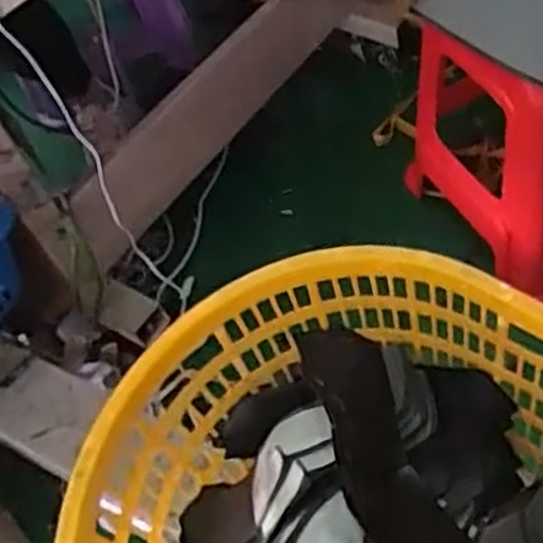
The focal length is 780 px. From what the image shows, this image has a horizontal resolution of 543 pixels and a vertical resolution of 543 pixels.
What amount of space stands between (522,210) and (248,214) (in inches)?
25.09

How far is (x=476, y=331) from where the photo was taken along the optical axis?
819 millimetres

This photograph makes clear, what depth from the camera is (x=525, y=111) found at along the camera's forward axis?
43.82 inches

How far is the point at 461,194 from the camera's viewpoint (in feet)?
4.412

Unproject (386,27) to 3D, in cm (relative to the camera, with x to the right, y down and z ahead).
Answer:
(26.4, -56.9, 176.0)

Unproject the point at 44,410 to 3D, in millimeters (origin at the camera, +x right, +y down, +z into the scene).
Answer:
(-299, 180, 1205)

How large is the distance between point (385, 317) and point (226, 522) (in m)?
0.267

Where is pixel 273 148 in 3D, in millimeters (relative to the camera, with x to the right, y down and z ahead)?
(6, -277, 1760)

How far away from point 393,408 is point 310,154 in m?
0.952

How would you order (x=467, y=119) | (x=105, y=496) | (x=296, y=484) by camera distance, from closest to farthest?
1. (x=105, y=496)
2. (x=296, y=484)
3. (x=467, y=119)

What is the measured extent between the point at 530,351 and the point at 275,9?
0.974m

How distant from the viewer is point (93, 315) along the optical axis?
4.676ft

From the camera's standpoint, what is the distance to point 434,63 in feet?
4.136

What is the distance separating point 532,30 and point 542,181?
240mm

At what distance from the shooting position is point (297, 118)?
1796 mm

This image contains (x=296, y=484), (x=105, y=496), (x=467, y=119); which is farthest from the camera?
(x=467, y=119)

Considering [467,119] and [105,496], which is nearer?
[105,496]

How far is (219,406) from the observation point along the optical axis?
2.958ft

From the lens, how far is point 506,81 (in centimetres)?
111.4

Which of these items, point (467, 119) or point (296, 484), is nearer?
point (296, 484)

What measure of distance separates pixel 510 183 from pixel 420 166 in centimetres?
24.8

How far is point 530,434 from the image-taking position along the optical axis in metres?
0.890
